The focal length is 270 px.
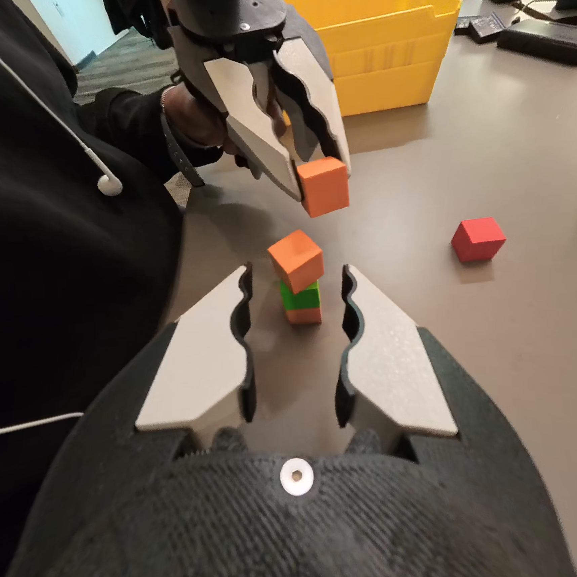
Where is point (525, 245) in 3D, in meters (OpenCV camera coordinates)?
(0.204, -0.037, 0.224)

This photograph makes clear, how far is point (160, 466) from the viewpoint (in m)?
0.056

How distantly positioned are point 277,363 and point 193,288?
0.115 meters

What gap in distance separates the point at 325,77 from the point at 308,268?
0.127m

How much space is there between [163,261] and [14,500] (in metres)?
0.182

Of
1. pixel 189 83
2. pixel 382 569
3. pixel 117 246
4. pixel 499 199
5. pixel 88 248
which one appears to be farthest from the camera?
pixel 499 199

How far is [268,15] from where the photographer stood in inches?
7.06

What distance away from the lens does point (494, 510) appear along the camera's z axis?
4.7 cm

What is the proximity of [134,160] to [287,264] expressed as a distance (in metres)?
0.221

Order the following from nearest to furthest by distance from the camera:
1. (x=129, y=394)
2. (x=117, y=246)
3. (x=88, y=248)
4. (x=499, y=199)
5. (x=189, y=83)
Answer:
(x=129, y=394) → (x=189, y=83) → (x=88, y=248) → (x=117, y=246) → (x=499, y=199)

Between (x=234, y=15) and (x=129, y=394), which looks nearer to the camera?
(x=129, y=394)

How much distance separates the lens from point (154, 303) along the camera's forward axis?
23.9 cm

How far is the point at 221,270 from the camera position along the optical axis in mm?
268

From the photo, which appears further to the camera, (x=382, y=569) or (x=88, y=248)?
(x=88, y=248)

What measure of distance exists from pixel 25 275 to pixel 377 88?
0.415 metres

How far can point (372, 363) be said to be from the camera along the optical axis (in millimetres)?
76

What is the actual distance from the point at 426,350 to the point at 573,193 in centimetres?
30.1

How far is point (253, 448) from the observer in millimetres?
178

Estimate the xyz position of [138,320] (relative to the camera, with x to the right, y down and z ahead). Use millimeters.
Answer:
(-120, 26, 223)

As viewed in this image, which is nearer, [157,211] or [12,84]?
[12,84]

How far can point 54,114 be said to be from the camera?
21.4 cm

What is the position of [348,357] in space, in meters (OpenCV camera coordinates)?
(0.018, 0.020, 0.079)

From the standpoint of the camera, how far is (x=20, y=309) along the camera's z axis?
0.521ft
